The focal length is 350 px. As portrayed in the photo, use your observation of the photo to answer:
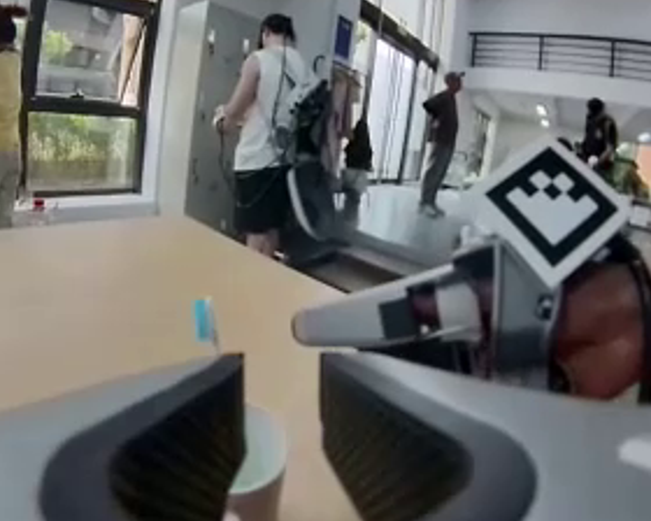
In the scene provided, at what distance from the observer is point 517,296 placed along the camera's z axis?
0.527ft

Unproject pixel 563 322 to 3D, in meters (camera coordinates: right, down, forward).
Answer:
(0.113, 0.033, 0.158)

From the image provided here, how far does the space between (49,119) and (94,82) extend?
16.24 inches

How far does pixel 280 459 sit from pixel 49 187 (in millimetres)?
2570

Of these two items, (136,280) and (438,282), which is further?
(136,280)

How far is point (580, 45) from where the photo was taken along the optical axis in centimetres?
473.3

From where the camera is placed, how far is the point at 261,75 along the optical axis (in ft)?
4.818

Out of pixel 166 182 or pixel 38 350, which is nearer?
pixel 38 350

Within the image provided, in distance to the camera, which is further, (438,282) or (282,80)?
(282,80)

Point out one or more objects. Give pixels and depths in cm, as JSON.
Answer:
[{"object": "cup", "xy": [256, 482], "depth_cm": 19.3}]

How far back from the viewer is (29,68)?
145.5cm

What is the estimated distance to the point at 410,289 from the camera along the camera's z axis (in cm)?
18.8

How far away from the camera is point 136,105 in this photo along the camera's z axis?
215.8 centimetres

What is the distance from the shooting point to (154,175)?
7.430 feet

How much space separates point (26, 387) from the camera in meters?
0.281

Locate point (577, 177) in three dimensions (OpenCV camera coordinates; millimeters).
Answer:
(132, -36, 163)

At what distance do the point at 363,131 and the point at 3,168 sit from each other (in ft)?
11.329

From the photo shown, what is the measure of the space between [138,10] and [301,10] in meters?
1.516
